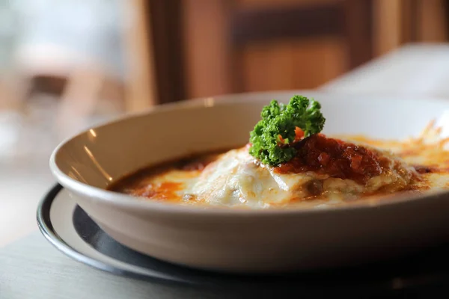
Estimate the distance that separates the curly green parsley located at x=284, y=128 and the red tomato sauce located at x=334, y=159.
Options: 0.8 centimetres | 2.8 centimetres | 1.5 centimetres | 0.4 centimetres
2.8 centimetres
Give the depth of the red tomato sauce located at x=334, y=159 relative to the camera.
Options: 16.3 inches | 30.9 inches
16.3 inches
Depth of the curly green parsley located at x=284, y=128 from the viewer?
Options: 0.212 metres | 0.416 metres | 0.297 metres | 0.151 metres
0.416 metres
